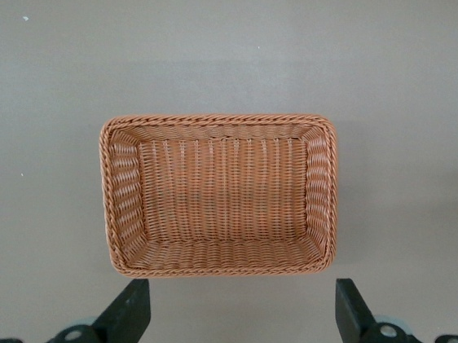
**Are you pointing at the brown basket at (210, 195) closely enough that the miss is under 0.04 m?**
No

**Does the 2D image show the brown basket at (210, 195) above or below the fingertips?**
Above

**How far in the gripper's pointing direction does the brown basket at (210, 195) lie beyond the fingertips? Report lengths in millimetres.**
351 mm

